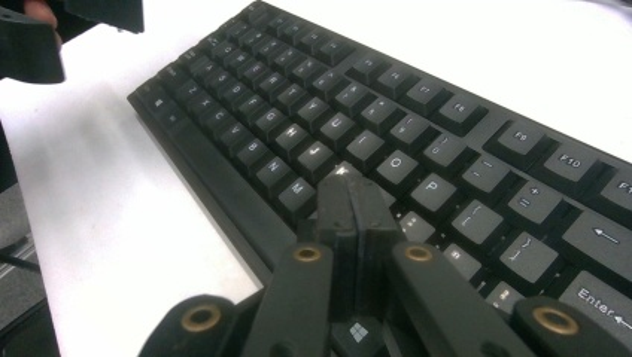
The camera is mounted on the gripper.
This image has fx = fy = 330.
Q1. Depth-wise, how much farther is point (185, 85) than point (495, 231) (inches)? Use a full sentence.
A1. From the viewpoint, point (185, 85) is farther than point (495, 231) by approximately 4.0 inches.

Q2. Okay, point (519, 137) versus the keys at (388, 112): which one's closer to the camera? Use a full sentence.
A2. In the depth comparison of point (519, 137) and the keys at (388, 112), the closer one is point (519, 137).

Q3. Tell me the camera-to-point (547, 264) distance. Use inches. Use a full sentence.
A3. The range from the camera to point (547, 264) is 4.1 inches.

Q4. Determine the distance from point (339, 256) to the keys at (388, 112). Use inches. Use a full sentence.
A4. The keys at (388, 112) lies at a distance from point (339, 256) of about 3.8 inches.

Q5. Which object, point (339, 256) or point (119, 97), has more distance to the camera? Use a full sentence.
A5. In this photo, of point (339, 256) and point (119, 97), the more distant one is point (119, 97).

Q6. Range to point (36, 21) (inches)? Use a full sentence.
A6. The distance between the lens and point (36, 21) is 4.4 inches.

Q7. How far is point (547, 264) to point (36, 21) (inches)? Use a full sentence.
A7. The straight-line distance between point (547, 264) and point (36, 21) is 7.5 inches.

